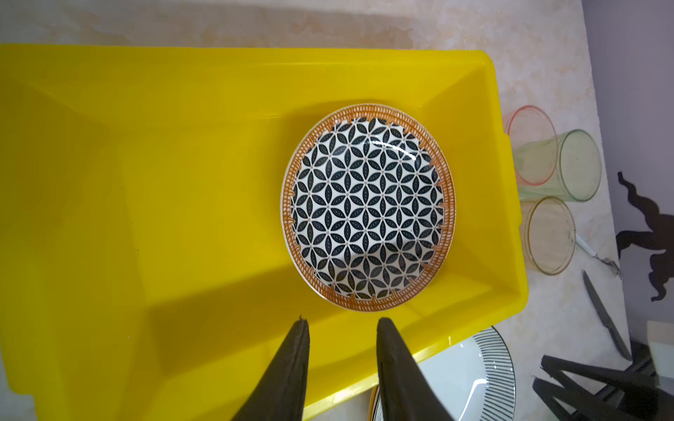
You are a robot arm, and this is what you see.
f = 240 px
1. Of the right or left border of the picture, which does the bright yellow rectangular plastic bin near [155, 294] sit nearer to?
left
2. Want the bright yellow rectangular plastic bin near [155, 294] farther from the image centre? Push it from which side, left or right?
right
